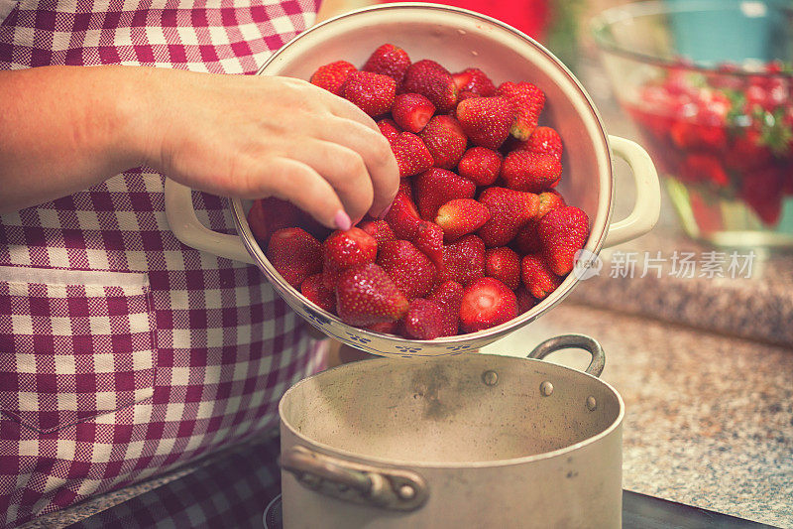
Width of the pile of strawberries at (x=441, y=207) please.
~20.9 centimeters
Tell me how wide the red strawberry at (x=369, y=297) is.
~3.9 centimeters
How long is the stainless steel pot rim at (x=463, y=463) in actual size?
~19.9 centimeters
